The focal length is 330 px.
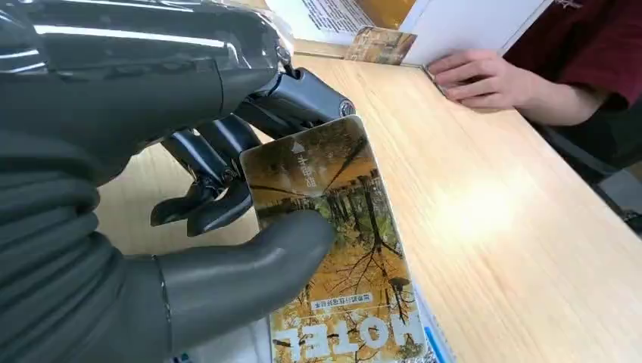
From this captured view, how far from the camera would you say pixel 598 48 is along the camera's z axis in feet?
1.532

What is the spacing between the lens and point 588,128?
60.9cm

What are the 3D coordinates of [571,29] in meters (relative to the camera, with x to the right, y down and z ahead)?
(0.395, -0.248, 0.518)

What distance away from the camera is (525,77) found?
1.360 ft

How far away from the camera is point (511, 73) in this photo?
39.6cm

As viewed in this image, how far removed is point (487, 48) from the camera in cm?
41.0

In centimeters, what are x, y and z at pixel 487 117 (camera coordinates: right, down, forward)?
(20.0, -8.2, 40.1)

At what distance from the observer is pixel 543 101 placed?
1.465 feet

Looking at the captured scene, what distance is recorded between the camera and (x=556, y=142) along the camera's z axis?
602 millimetres

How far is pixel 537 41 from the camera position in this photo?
550 mm

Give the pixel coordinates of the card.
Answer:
(334, 242)
